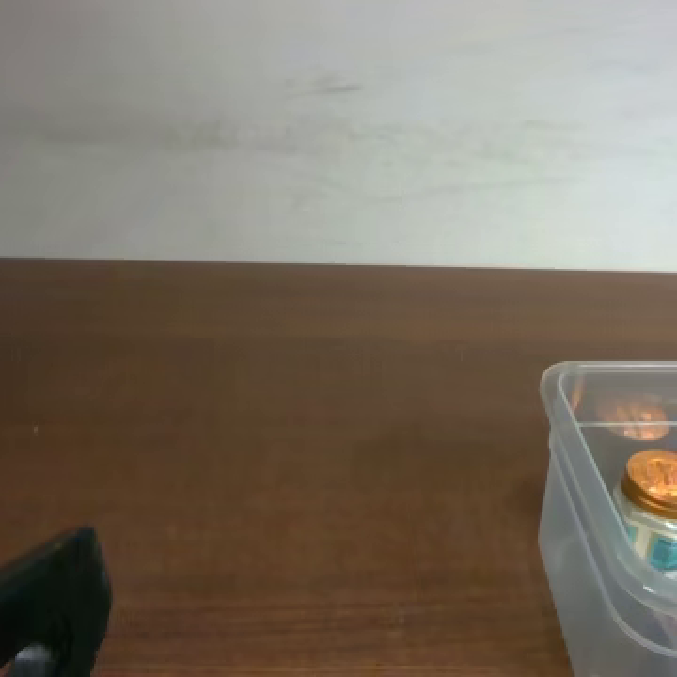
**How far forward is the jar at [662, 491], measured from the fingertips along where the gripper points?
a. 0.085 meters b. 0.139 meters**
b.

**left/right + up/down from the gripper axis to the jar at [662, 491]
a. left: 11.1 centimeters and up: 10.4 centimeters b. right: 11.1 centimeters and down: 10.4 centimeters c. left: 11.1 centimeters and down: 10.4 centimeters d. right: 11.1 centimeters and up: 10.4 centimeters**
b.

